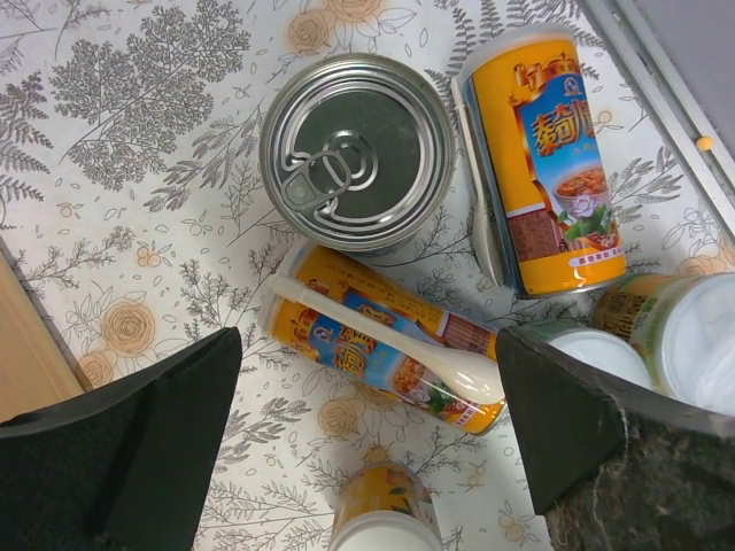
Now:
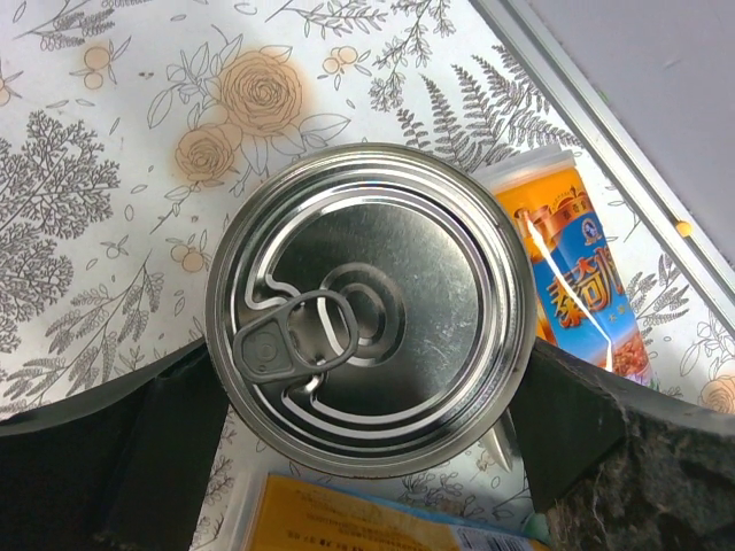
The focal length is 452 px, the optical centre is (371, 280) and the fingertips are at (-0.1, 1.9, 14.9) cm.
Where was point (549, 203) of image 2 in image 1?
[541, 61]
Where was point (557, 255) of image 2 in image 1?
[541, 100]
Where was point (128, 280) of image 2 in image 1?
[246, 115]
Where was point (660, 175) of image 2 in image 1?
[693, 95]
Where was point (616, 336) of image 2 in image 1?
[579, 165]
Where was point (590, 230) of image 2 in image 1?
[572, 86]
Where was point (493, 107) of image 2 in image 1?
[531, 11]
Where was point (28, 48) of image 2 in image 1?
out of view
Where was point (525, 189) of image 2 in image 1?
[525, 50]
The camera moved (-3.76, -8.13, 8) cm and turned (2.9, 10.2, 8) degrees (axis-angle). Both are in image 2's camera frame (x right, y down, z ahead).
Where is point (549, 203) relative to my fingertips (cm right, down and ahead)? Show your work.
In image 1: (541, 61)
Lens distortion: small
Corrected for the turn = (541, 61) rotated by (-2.9, -10.2, -8) degrees = (424, 83)
Parallax in x = 424 - 549 = -125 px
Pixels from centre = 424 - 371 = 53 px
Depth = (focal length * move right - pixels from centre * move ahead) / parallax = (452 * (-3.76) - 53 * 8) / (-125) = (-1699.52 - 424) / (-125) = -2123.52 / (-125) = 17.0 cm
Right of the camera = (x - centre x) * depth / focal length = (549 - 371) * 17.0 / 452 = 6.7 cm
Down from the camera = (y - centre y) * depth / focal length = (203 - 280) * 17.0 / 452 = -2.9 cm
Offset = (right, down, depth) - fingertips = (6.7, -2.9, 17.0) - (-0.1, 1.9, 14.9) = (6.8, -4.8, 2.1) cm
Between the fingers? no
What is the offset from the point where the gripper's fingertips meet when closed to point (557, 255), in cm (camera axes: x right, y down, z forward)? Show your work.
In image 1: (541, 100)
Lens distortion: small
Corrected for the turn = (541, 100) rotated by (-2.9, -10.2, -8) degrees = (429, 118)
Parallax in y = 118 - 255 = -137 px
Pixels from centre = 118 - 280 = -162 px
Depth = (focal length * move down - pixels from centre * move ahead) / parallax = (452 * (-8.13) - (-162) * 8) / (-137) = (-3674.76 - (-1296)) / (-137) = -2378.76 / (-137) = 17.4 cm
Right of the camera = (x - centre x) * depth / focal length = (557 - 371) * 17.4 / 452 = 7.2 cm
Down from the camera = (y - centre y) * depth / focal length = (255 - 280) * 17.4 / 452 = -1.0 cm
Offset = (right, down, depth) - fingertips = (7.2, -1.0, 17.4) - (-0.1, 1.9, 14.9) = (7.3, -2.9, 2.5) cm
Between the fingers? no
